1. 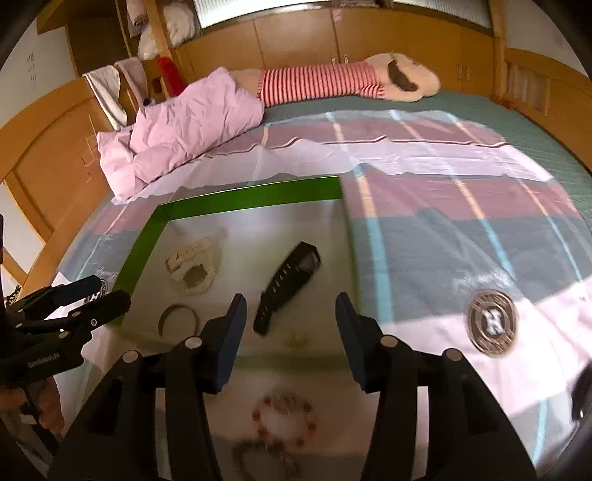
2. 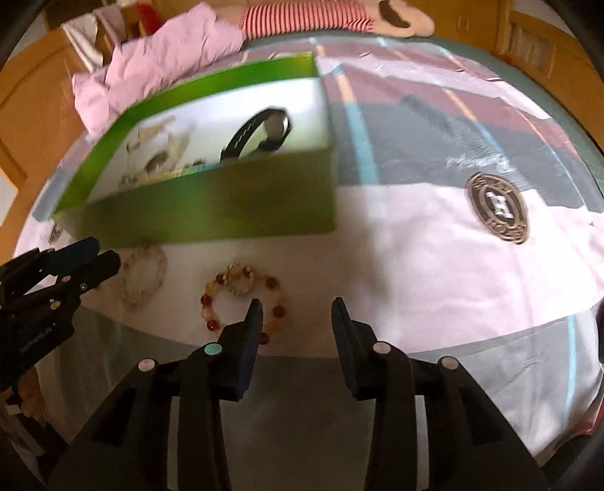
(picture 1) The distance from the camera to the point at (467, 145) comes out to 0.41 m.
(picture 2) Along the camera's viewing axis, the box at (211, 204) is 0.13 m out.
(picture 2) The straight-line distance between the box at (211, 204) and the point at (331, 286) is 0.09 m.
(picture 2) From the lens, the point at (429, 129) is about 0.21 m away.
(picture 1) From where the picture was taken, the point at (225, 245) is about 0.32 m away.
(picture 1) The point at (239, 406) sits 0.17 m from the camera.
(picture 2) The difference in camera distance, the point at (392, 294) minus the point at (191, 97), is -0.10 m.
